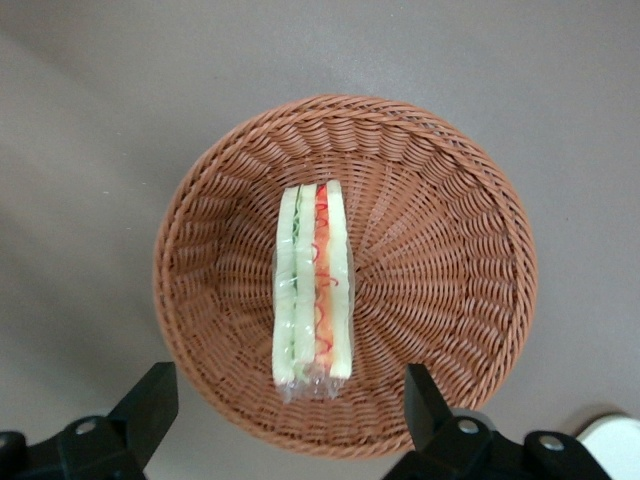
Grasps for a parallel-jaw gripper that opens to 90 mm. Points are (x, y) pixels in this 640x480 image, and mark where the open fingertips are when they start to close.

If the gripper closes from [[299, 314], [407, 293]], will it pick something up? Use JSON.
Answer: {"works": false, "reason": "finger_hits_object"}

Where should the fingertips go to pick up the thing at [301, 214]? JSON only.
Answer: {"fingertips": [[258, 323], [369, 313]]}

